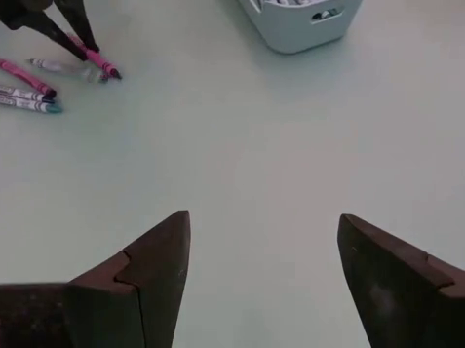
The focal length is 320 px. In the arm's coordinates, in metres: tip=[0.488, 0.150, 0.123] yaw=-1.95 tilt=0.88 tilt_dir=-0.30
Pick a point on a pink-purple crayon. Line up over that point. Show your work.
Pink-purple crayon: at (2, 63)
Going straight down, the gripper lands at: (268, 291)
Gap right in the image ≈ -0.256 m
Gap up in the image ≈ 0.215 m
Image right, in the arm's axes = (cos(yaw), sin(yaw)) = (cos(-1.95), sin(-1.95)) = (-0.370, -0.929)
Image up, in the arm's axes = (-sin(yaw), cos(yaw)) = (0.929, -0.370)
Move = gap right × image right + gap up × image up = -0.256 × (-0.370, -0.929) + 0.215 × (0.929, -0.370) = (0.294, 0.158) m
New position = tip + move = (0.488, 0.150) + (0.294, 0.158) = (0.782, 0.308) m
Distance to move = √(0.294² + 0.158²) = 0.334 m
Already lined up (within 0.02 m)? 0.334 ≥ 0.02, so no
